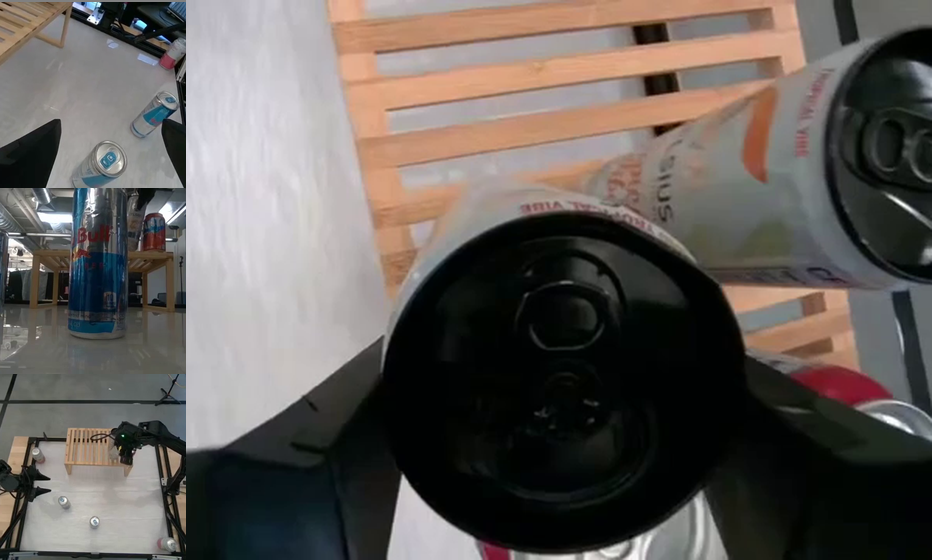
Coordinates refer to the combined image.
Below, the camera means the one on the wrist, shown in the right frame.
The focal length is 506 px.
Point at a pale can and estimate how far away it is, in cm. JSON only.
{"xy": [839, 156], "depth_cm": 10.2}
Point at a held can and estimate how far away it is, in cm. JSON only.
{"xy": [561, 366], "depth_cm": 8.1}
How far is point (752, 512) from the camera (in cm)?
7.1
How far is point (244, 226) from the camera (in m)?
0.38
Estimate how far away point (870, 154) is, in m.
0.10
